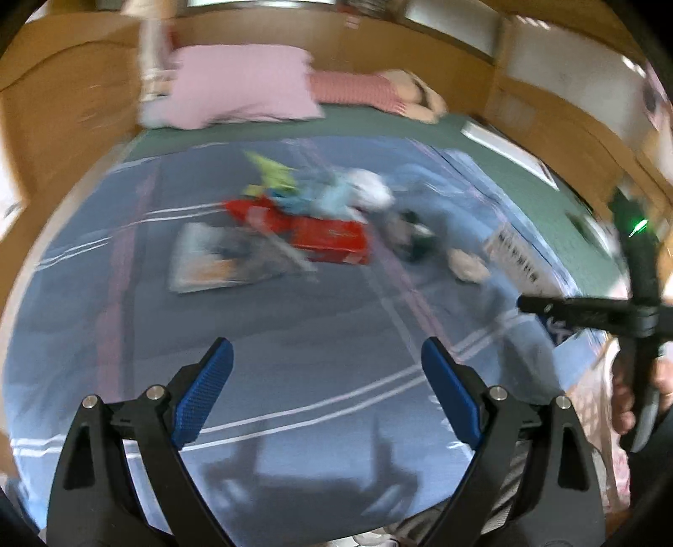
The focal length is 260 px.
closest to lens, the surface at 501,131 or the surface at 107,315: the surface at 107,315
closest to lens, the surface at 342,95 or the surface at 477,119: the surface at 342,95
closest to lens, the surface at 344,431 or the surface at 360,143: the surface at 344,431
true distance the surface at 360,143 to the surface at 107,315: 624 millimeters
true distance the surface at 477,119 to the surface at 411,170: 1368 millimeters
